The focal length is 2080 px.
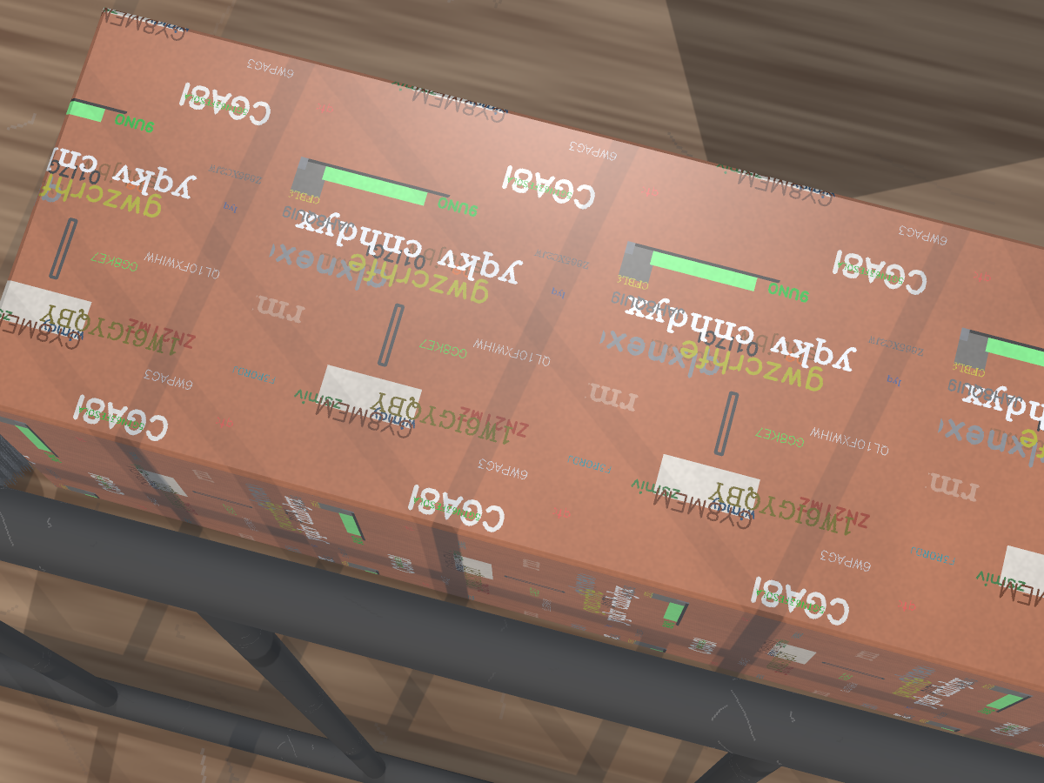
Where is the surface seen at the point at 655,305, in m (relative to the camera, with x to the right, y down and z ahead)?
(0.021, -0.014, 0.332)

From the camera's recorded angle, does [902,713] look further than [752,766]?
Yes

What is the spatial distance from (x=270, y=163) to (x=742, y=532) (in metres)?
0.097

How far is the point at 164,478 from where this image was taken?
1.142ft

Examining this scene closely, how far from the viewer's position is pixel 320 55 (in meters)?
0.415

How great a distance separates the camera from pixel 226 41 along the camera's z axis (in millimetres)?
344

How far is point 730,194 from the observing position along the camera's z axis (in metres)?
0.337

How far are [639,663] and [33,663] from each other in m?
0.174

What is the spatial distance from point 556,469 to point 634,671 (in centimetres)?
16.0

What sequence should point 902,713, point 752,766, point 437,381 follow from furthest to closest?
point 902,713
point 437,381
point 752,766

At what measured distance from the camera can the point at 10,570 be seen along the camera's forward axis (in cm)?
38.9

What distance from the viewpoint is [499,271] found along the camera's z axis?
0.333 metres

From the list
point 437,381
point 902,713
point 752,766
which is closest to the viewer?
point 752,766

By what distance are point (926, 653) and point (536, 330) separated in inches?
3.10

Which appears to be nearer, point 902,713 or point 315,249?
point 315,249

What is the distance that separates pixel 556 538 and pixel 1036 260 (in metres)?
0.090

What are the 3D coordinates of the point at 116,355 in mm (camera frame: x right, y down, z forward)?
(-65, -6, 330)

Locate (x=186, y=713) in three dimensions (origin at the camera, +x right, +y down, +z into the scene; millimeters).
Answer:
(-61, 58, 376)

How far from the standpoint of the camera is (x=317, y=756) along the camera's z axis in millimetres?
374

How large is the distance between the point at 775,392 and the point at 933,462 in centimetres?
2.7

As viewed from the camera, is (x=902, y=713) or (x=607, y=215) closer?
(x=607, y=215)

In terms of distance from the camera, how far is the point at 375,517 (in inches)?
12.95

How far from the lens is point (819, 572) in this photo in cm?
32.1
